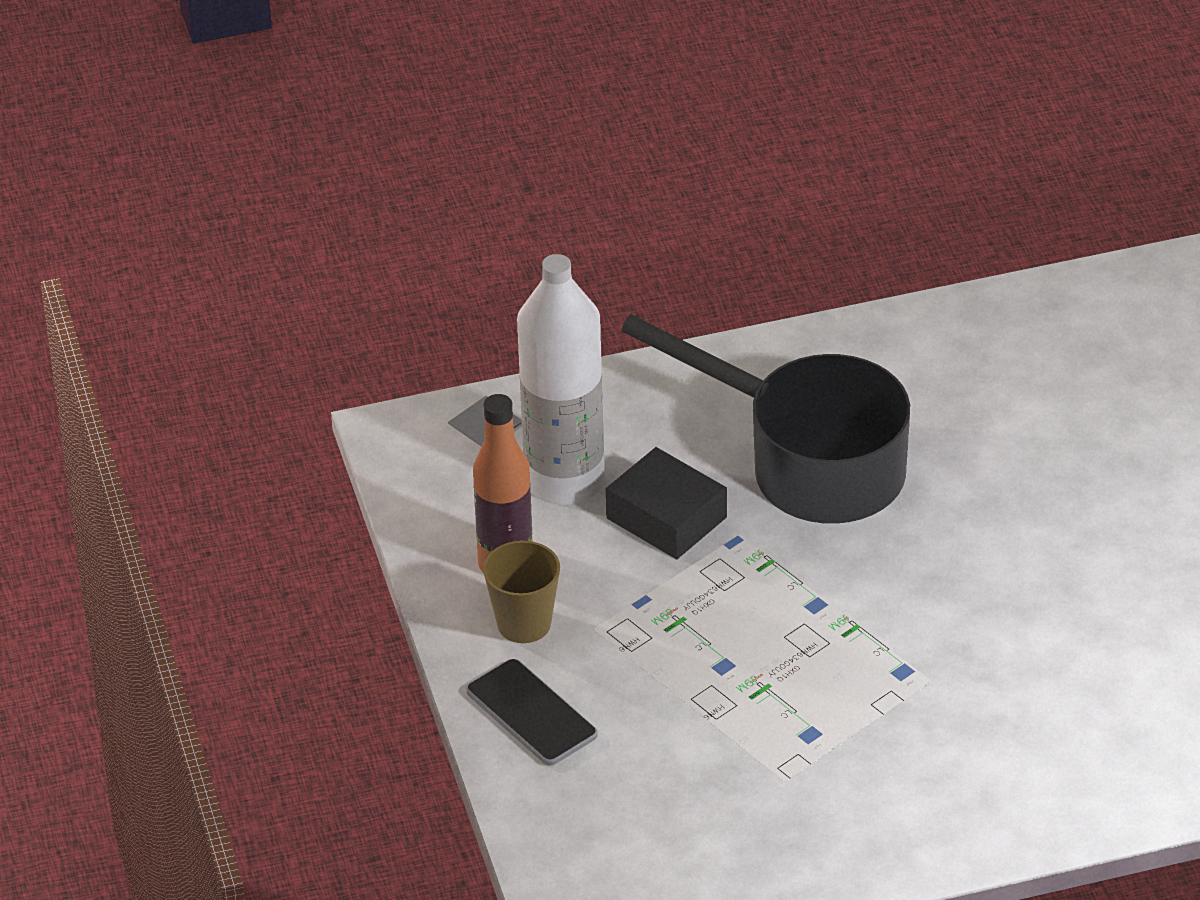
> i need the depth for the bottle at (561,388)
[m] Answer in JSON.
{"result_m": 5.32}
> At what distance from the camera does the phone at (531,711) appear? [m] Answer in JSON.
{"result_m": 5.21}
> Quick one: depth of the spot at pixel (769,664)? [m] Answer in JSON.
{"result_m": 5.26}
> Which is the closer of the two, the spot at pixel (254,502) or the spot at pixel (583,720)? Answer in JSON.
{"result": "spot at pixel (583,720)"}
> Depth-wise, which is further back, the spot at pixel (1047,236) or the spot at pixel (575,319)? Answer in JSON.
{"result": "spot at pixel (1047,236)"}
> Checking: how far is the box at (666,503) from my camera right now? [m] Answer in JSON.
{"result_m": 5.37}
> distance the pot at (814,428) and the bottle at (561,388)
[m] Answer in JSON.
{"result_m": 0.34}
